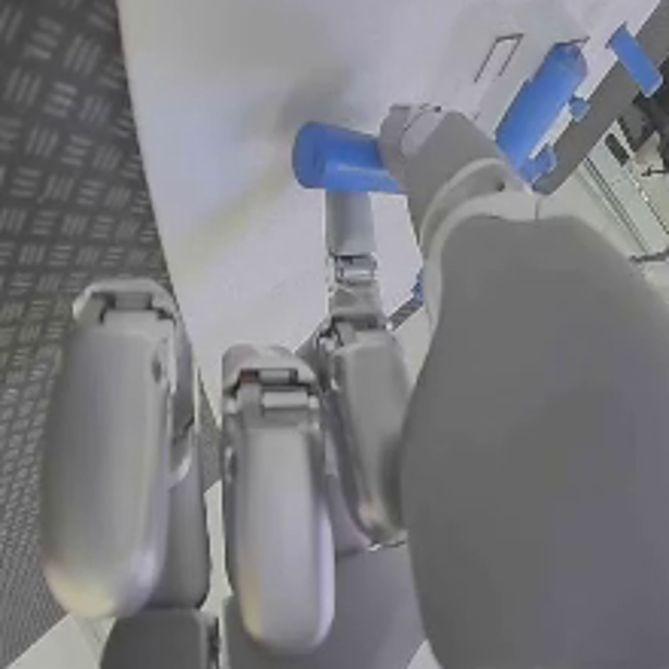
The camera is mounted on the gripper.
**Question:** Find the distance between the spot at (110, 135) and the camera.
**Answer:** 84mm

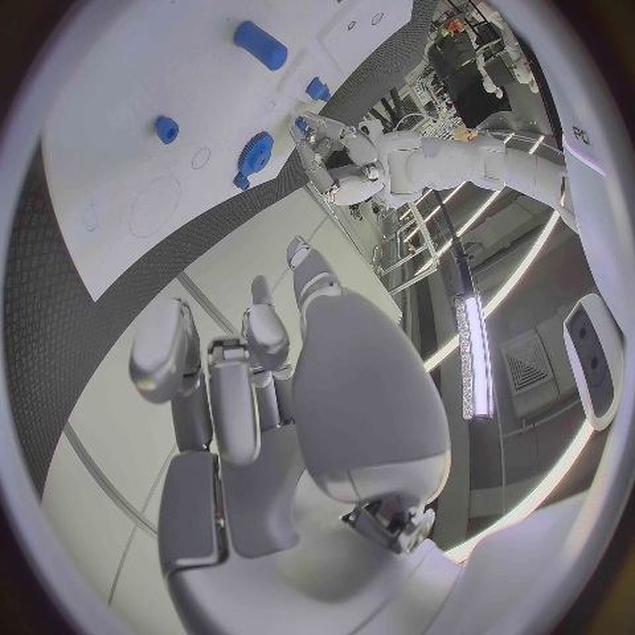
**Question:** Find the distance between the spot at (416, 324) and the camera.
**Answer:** 2685mm

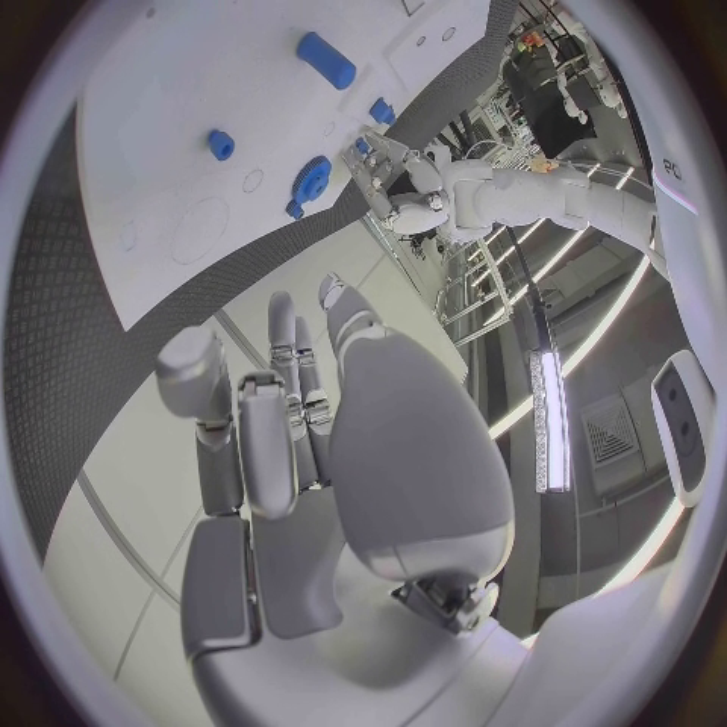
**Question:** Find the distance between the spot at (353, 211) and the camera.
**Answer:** 547mm

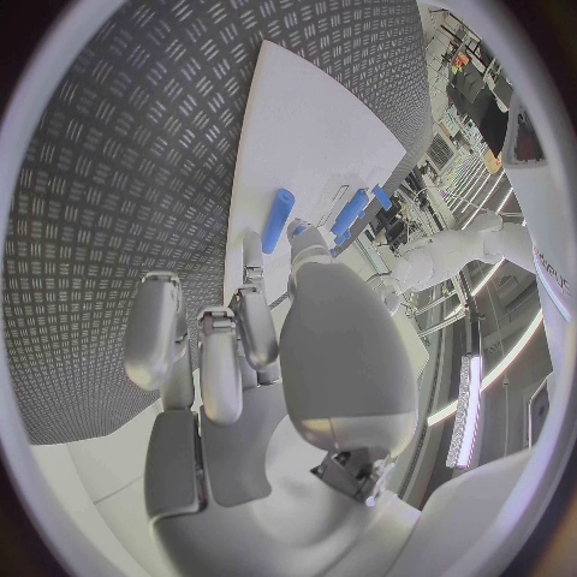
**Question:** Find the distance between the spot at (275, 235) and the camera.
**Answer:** 130mm

